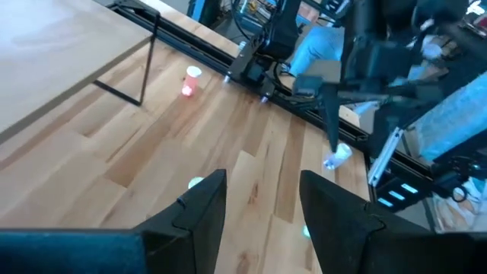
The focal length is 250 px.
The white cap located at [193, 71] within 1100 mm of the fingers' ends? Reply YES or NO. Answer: YES
